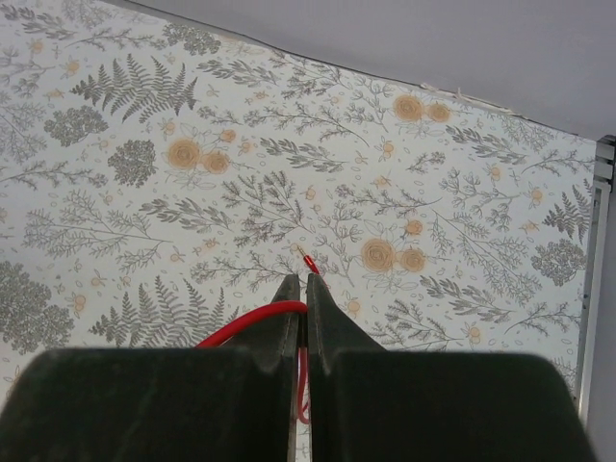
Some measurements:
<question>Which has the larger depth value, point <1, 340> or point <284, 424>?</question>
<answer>point <1, 340></answer>
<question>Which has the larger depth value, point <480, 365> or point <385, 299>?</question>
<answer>point <385, 299></answer>
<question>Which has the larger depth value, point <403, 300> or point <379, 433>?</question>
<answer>point <403, 300></answer>
